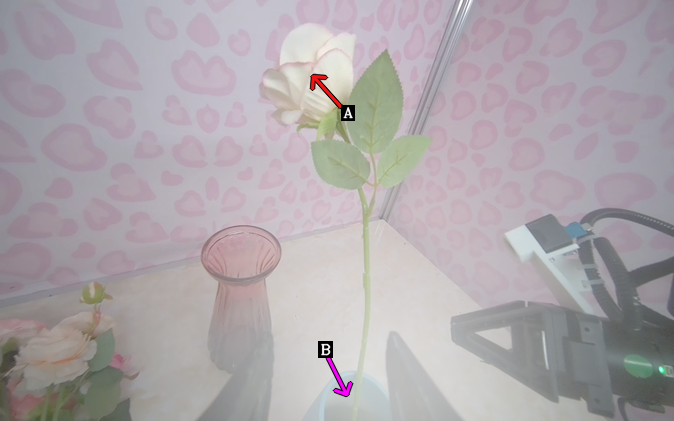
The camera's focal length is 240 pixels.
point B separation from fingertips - 17.1 centimeters.
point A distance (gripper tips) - 13.0 centimeters.
